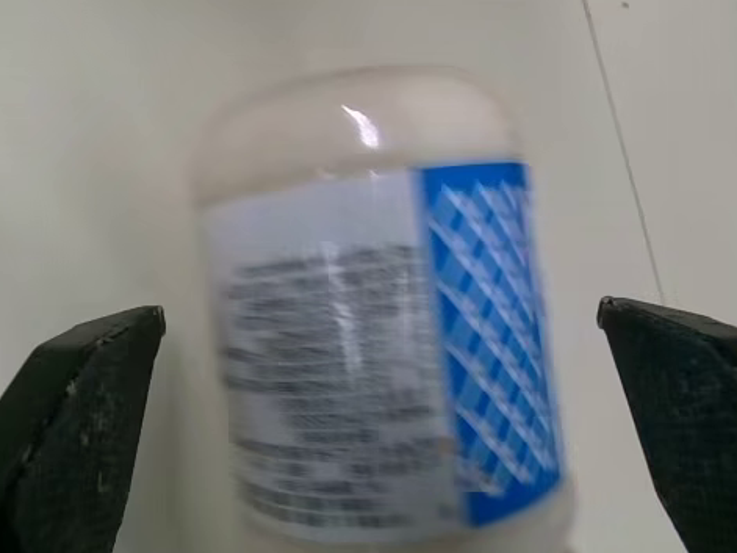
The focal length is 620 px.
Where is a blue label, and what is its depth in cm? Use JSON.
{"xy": [482, 278], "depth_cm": 7.9}
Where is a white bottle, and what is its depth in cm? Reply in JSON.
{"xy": [365, 202], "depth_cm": 7.5}
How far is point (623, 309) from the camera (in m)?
0.091
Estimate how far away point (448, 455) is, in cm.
7.6
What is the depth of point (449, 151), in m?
0.080
